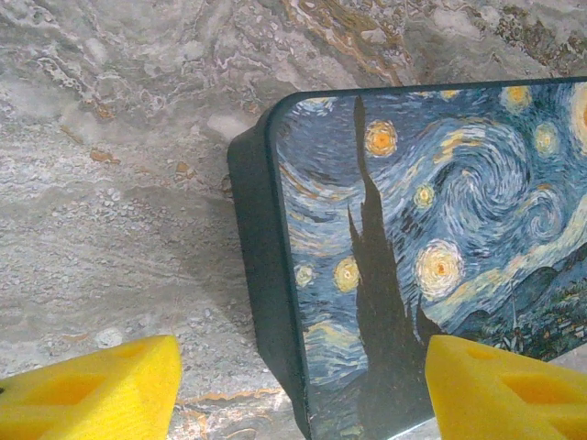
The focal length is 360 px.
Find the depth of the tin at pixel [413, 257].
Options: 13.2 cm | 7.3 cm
13.2 cm
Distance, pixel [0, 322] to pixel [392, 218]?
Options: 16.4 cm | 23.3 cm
16.4 cm
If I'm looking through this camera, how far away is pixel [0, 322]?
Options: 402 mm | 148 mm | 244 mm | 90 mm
148 mm
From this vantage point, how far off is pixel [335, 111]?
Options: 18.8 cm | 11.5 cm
11.5 cm
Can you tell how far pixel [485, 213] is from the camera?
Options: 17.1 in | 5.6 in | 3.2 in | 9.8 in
5.6 in
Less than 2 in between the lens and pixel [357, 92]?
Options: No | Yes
No
